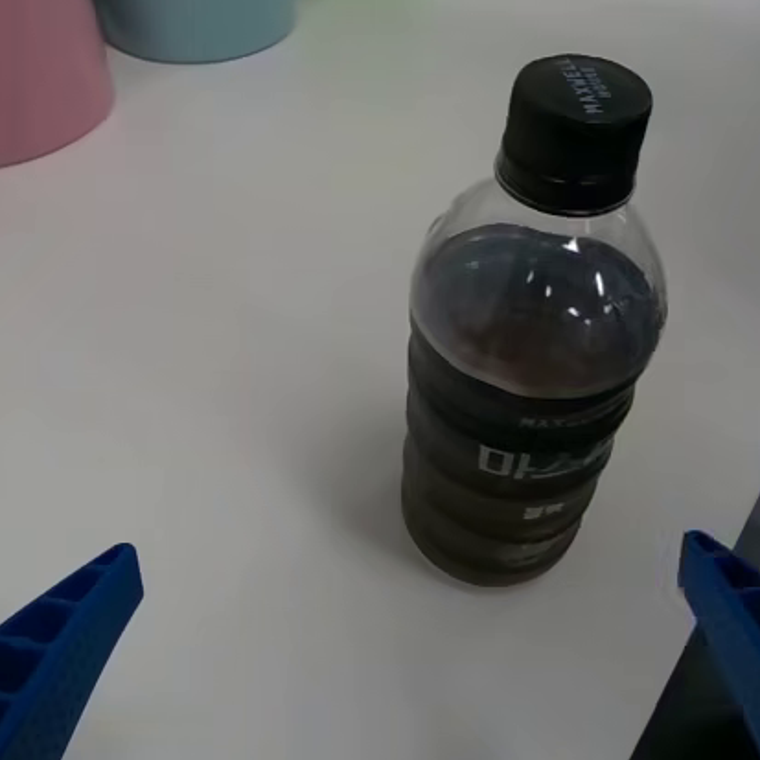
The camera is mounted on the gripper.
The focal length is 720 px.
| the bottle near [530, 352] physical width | 7 centimeters |
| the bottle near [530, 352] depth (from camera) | 18 centimeters |
